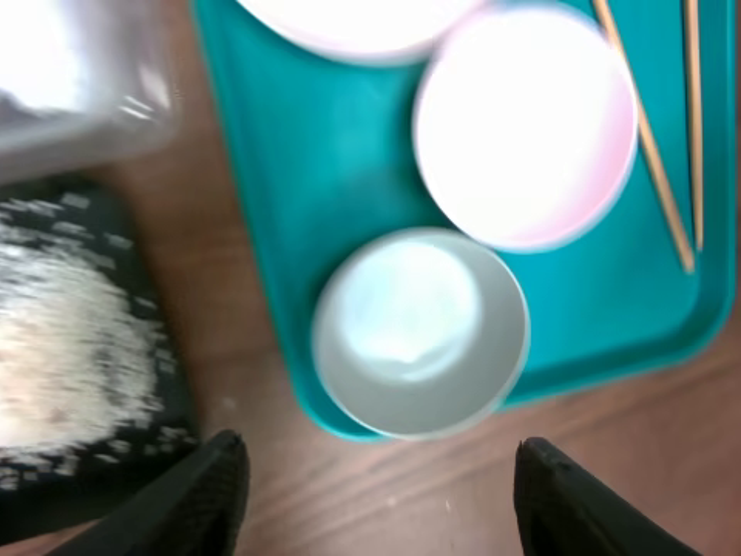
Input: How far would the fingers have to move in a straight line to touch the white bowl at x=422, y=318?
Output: 21.6 cm
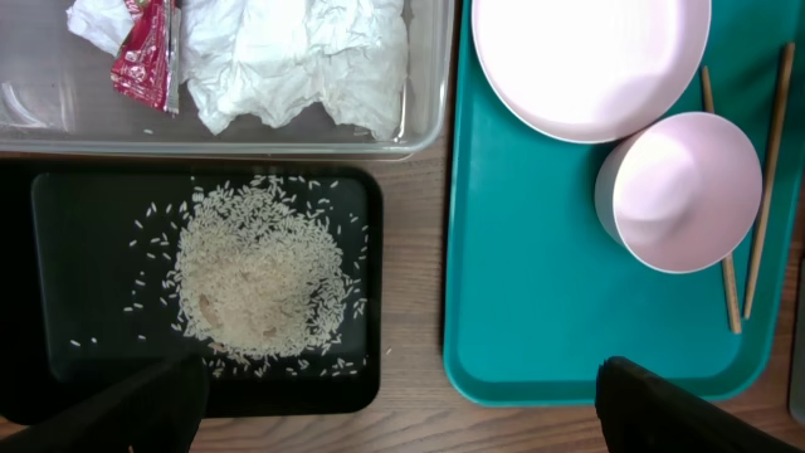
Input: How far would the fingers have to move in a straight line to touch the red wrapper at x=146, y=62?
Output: 26.0 cm
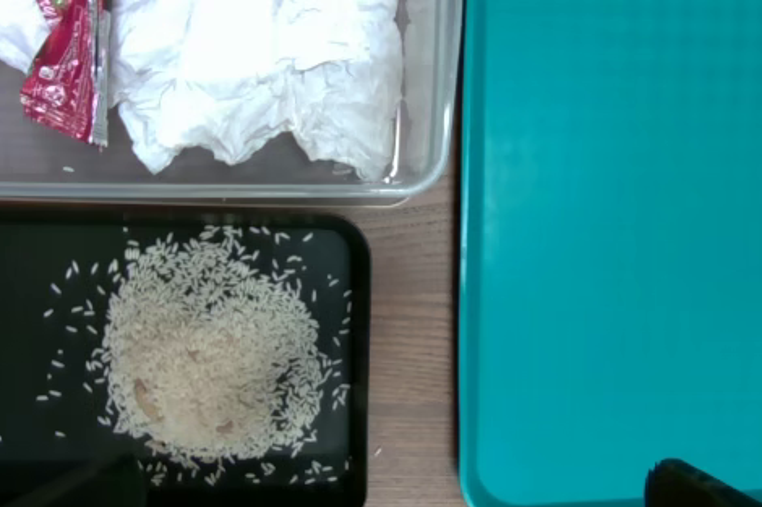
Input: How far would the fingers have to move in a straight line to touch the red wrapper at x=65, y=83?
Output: 26.0 cm
